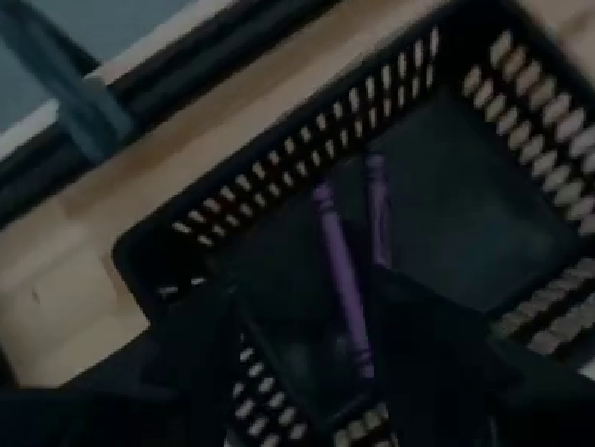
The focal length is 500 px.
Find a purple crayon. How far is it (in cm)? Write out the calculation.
Location: (340, 260)
Edges: (321, 185), (369, 378)
Size in the image = √((369 − 321)² + (378 − 185)²) = 199 px
Actual size ≈ 7.7 cm
Depth = focal length × actual size / size in the image = 500 × 7.7 / 199 = 19.3 cm
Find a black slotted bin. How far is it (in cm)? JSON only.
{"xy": [554, 231], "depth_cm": 18.9}
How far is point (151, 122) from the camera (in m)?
0.217
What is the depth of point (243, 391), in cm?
17.0
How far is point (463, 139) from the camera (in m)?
0.199
